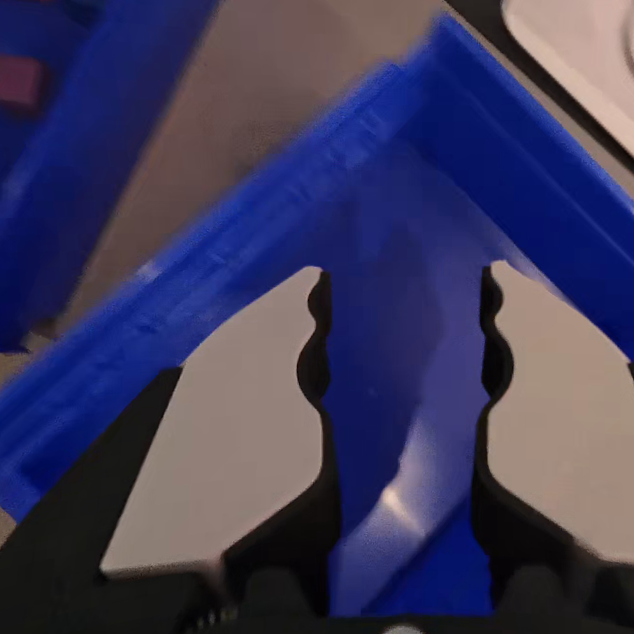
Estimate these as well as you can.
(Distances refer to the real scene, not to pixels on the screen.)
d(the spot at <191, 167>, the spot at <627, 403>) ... 29.2 cm
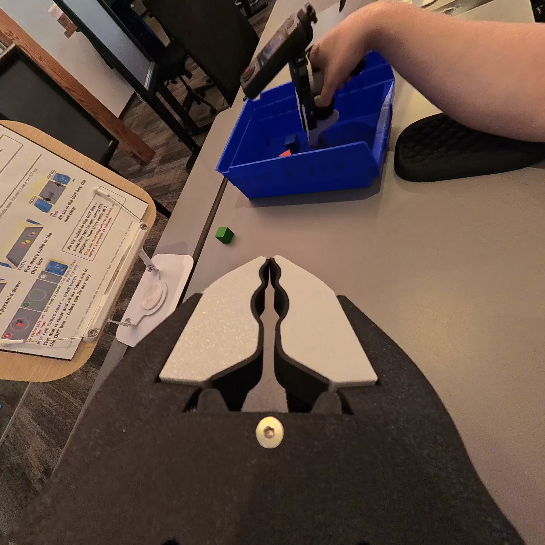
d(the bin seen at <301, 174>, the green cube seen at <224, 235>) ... 19.6 cm
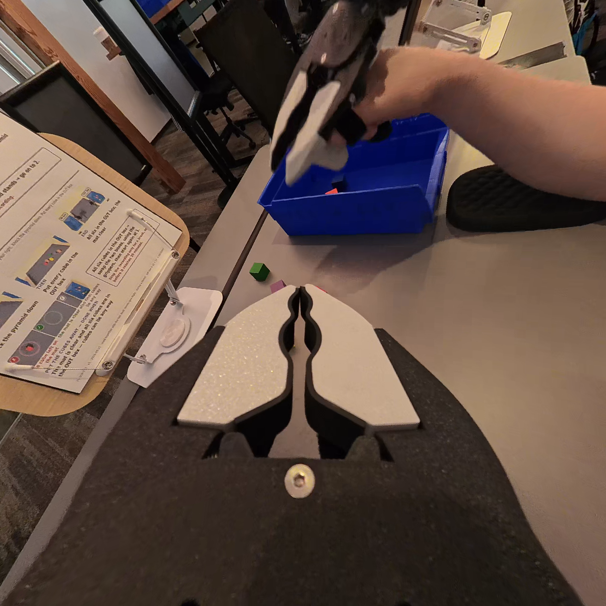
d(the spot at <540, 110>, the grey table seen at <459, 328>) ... 23.9 cm
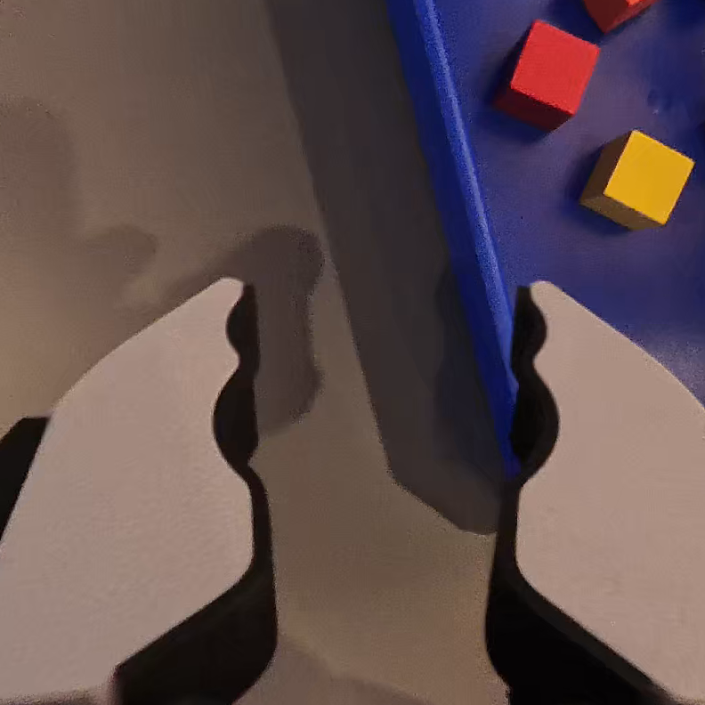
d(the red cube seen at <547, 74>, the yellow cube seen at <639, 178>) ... 4.8 cm
